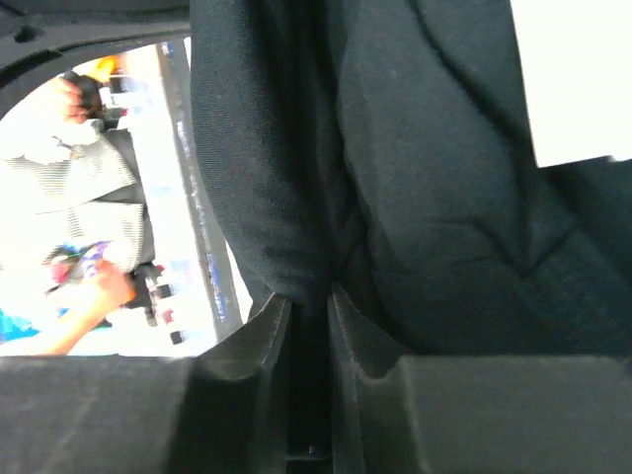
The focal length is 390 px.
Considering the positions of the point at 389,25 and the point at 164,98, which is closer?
the point at 389,25

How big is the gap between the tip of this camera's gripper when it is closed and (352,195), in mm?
40

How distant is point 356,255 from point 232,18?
3.65 inches

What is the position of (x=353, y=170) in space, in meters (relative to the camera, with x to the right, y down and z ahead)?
(0.014, -0.027, 0.150)

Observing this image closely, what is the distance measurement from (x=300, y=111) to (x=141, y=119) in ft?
1.87

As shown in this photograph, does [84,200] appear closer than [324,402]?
No

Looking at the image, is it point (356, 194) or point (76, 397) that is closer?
point (76, 397)

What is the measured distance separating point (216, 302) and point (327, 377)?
32.3 cm

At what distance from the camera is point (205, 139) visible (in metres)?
0.13

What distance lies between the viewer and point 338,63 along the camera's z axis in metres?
0.14

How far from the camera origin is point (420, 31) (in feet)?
0.40

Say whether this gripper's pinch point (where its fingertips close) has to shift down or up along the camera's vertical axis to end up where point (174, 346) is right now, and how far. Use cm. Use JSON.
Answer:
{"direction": "down", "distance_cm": 21.2}

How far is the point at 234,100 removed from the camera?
0.410ft

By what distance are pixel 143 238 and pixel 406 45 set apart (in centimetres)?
96.6

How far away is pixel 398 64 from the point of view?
13.0cm

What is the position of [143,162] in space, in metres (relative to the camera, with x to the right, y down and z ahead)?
(-0.323, -0.147, 0.721)

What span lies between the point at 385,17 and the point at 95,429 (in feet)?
0.45

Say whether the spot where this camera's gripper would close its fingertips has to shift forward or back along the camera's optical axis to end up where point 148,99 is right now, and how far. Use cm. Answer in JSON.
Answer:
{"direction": "forward", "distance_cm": 37.1}

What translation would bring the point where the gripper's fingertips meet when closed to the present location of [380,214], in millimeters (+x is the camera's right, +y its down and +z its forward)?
(26, -29, -2)

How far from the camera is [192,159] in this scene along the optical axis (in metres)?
0.38

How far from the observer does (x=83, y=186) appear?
92.1 cm

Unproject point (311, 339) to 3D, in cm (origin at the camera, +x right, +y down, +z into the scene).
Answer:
(-0.2, 3.2, 12.5)

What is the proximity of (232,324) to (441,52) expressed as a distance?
328 millimetres

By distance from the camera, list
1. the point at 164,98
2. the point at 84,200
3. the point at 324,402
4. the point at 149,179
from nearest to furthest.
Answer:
the point at 324,402 < the point at 164,98 < the point at 149,179 < the point at 84,200

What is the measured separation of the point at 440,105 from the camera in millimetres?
125

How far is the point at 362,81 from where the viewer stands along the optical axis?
14.0 cm

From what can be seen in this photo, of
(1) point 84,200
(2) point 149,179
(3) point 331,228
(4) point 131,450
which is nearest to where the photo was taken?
(4) point 131,450
